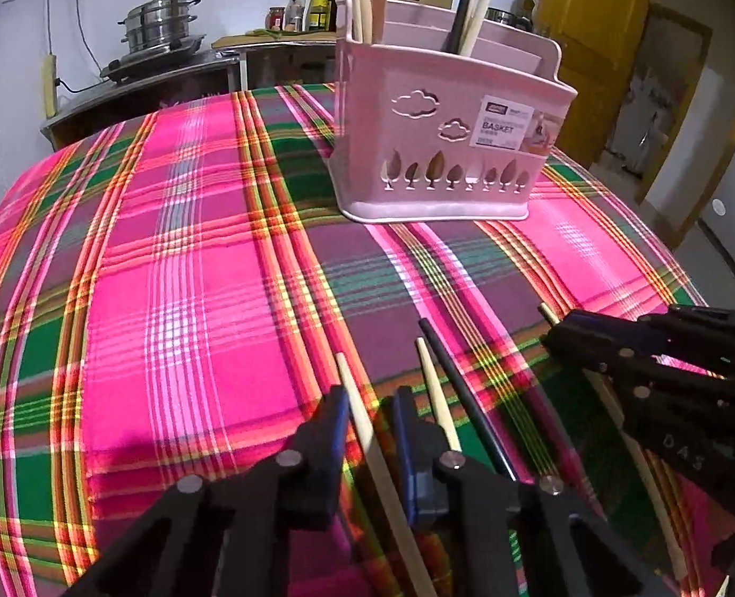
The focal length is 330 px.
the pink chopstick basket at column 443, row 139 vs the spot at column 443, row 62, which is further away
the pink chopstick basket at column 443, row 139
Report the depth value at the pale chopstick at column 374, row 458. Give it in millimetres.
111 millimetres
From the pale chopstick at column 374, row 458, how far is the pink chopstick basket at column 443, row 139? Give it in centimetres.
16.6 centimetres
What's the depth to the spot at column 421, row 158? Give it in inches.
7.0 inches
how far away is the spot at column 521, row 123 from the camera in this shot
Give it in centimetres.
16.3 centimetres
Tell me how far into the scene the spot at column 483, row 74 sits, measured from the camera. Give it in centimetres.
13.5 centimetres
